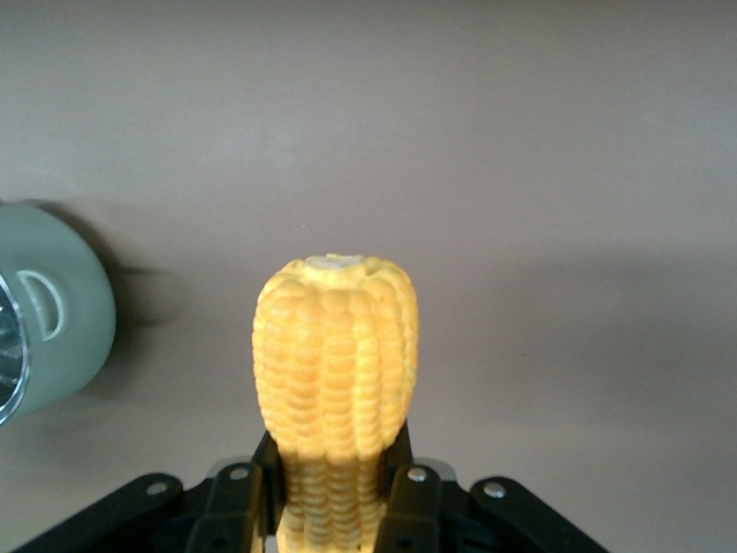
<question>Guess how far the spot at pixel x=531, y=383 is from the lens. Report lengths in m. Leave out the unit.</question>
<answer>0.486</answer>
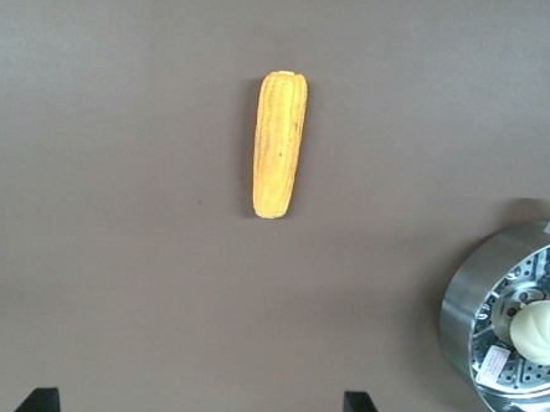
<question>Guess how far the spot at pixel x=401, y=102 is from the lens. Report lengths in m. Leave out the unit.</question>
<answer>0.561</answer>
